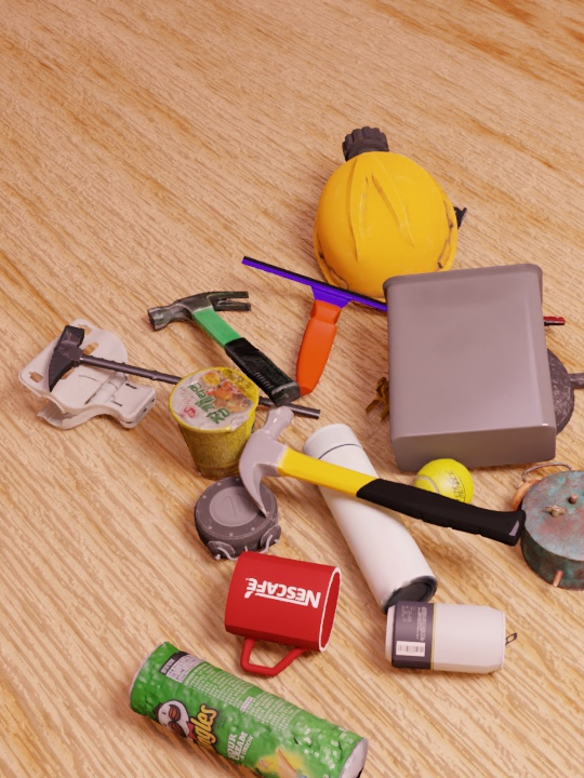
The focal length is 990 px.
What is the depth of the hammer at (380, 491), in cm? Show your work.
Edge pixels: (255, 432), (514, 545)
True size across the line of sight ≈ 29.7 cm
Apparent size = sqrt((514 - 255)^2 + (545 - 432)^2) = 283 px
Distance = focal length * true size / apparent size = 990 * 29.7 / 283 = 103.9 cm
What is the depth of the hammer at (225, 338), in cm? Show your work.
Edge pixels: (152, 308), (299, 397)
True size across the line of sight ≈ 21.3 cm
Apparent size = sqrt((299 - 152)^2 + (397 - 308)^2) = 172 px
Distance = focal length * true size / apparent size = 990 * 21.3 / 172 = 122.6 cm
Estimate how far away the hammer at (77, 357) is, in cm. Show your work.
Edge pixels: (47, 377), (319, 409)
True size across the line of sight ≈ 33.1 cm
Apparent size = sqrt((319 - 47)^2 + (409 - 377)^2) = 274 px
Distance = focal length * true size / apparent size = 990 * 33.1 / 274 = 119.6 cm
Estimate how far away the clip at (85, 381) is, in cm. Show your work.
Edge pixels: (51, 340), (130, 428)
True size across the line of sight ≈ 14.6 cm
Apparent size = sqrt((130 - 51)^2 + (428 - 340)^2) = 118 px
Distance = focal length * true size / apparent size = 990 * 14.6 / 118 = 122.5 cm
